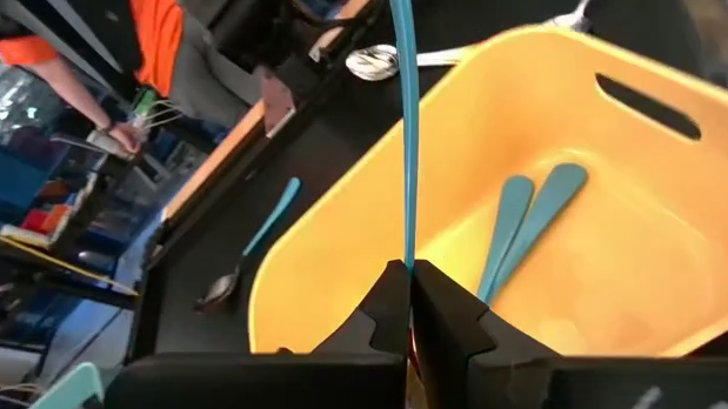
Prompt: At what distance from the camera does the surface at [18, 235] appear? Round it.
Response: ~182 cm

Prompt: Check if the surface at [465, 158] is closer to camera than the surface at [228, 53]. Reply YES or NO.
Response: YES

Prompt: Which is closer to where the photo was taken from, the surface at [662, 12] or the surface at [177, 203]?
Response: The surface at [662, 12]

